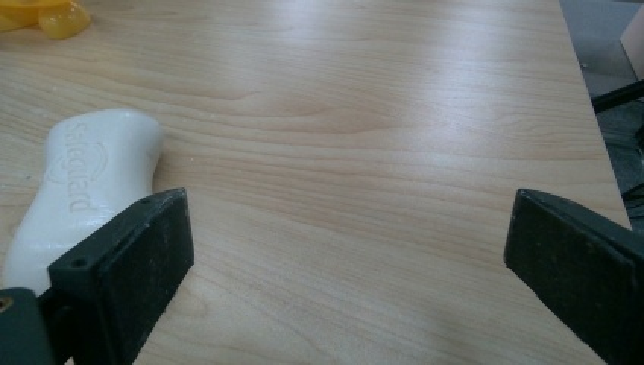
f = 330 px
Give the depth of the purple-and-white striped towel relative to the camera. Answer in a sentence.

There isn't a purple-and-white striped towel in this view.

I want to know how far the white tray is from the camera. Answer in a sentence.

I can't spot any white tray.

